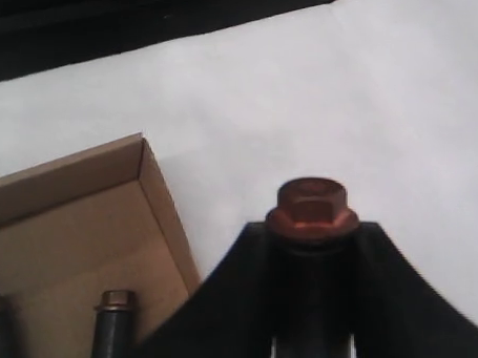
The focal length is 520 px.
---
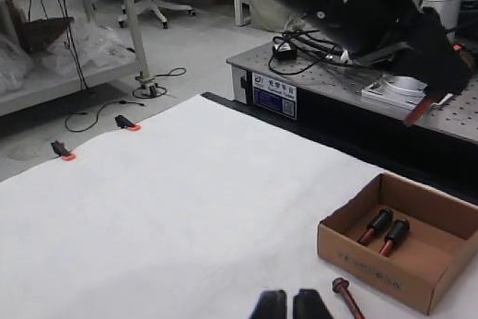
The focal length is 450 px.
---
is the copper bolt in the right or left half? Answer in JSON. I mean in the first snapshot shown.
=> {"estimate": "right"}
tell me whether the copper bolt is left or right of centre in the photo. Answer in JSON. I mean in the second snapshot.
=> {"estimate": "right"}
